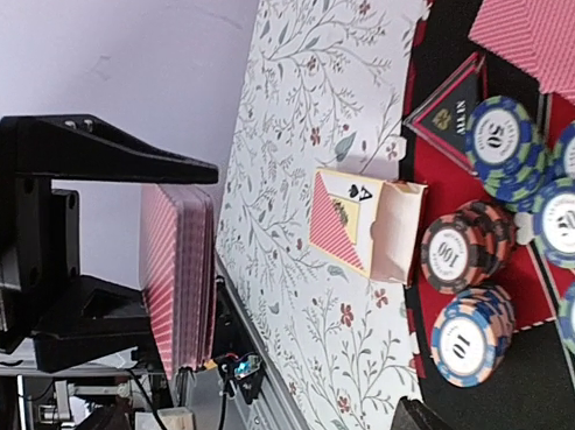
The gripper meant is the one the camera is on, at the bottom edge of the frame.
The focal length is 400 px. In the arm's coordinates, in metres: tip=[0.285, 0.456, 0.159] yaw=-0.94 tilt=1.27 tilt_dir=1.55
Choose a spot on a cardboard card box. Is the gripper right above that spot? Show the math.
Cardboard card box: at (363, 217)
Going straight down, the gripper lands at: (547, 349)
Error right in the picture: about -0.111 m
Error up in the picture: about 0.082 m
Picture right, in the arm's axes = (cos(yaw), sin(yaw)) = (cos(-0.94), sin(-0.94)) = (0.590, -0.808)
Picture up, in the arm's axes = (-sin(yaw), cos(yaw)) = (0.808, 0.590)
Move = error right * picture right + error up * picture up = -0.111 * (0.590, -0.808) + 0.082 * (0.808, 0.590) = (0.001, 0.138) m
New position = tip + move = (0.285, 0.456) + (0.001, 0.138) = (0.286, 0.594) m
Distance to move = sqrt(0.001^2 + 0.138^2) = 0.138 m
Lined up (within 0.02 m)? 0.138 >= 0.02, so no
